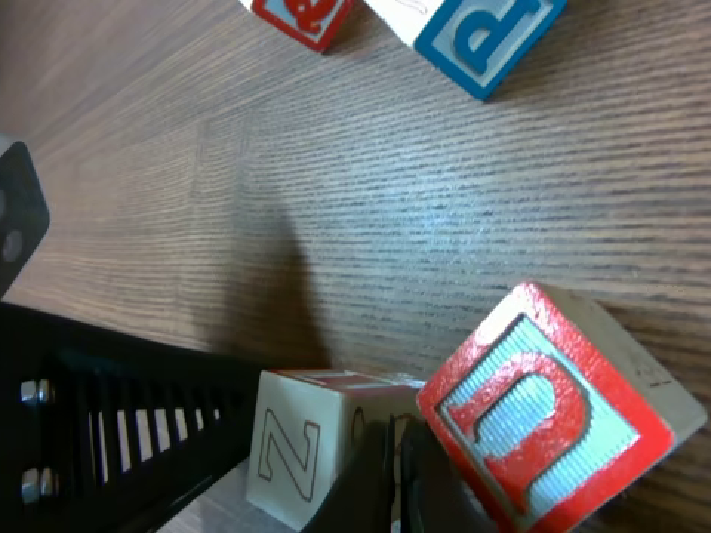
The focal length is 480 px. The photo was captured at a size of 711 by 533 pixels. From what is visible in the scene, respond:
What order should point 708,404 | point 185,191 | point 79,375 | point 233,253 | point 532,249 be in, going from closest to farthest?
point 708,404, point 532,249, point 79,375, point 233,253, point 185,191

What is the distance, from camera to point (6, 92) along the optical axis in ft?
1.766

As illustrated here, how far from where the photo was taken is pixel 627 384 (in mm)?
60

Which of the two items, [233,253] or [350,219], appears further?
[233,253]

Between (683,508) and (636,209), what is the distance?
5.4cm

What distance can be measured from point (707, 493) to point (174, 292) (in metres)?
0.198

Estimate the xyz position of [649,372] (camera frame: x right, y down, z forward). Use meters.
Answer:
(0.046, 0.017, 0.072)

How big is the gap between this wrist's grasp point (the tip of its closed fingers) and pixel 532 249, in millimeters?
50

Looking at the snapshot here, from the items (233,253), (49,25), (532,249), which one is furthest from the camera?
(49,25)

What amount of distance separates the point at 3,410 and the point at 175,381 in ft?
0.118

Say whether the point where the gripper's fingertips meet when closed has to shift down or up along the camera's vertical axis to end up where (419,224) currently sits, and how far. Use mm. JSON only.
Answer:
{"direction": "up", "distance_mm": 46}

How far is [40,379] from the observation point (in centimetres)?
11.7

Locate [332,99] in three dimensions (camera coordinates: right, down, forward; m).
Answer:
(-0.007, -0.055, 0.158)

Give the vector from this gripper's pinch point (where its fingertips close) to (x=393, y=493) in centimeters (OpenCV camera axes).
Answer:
(-0.2, 0.1, -1.9)

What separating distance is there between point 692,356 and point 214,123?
19.4cm

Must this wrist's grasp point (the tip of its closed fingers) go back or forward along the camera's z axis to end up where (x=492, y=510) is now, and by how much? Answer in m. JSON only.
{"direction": "back", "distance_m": 0.024}

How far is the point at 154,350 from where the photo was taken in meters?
0.133

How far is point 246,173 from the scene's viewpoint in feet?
0.617

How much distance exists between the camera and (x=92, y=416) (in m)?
0.127

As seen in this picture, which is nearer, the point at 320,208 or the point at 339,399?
the point at 339,399

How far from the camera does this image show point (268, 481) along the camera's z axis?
0.349ft

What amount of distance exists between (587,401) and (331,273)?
94mm

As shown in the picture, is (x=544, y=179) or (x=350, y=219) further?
(x=350, y=219)

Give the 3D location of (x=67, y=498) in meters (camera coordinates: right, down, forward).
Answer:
(-0.061, 0.049, 0.107)

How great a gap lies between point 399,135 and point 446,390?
8.1 centimetres

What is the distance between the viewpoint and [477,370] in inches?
2.99

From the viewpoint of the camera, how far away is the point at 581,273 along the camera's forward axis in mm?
95
